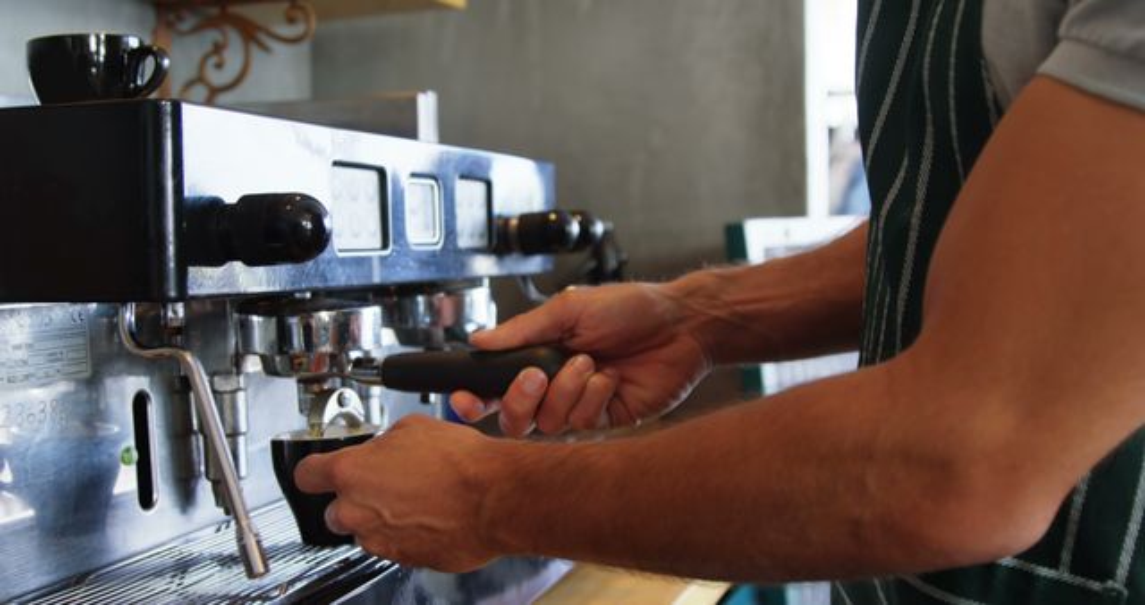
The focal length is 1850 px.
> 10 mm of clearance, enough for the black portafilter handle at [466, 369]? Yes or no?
No.
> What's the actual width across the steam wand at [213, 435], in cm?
1.0 cm.
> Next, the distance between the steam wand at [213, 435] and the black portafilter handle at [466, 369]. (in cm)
17.8 cm.
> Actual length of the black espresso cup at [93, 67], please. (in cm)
8.9 cm.
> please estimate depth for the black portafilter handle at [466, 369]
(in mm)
1265 mm.
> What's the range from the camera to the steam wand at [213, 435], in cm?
119.7 cm.
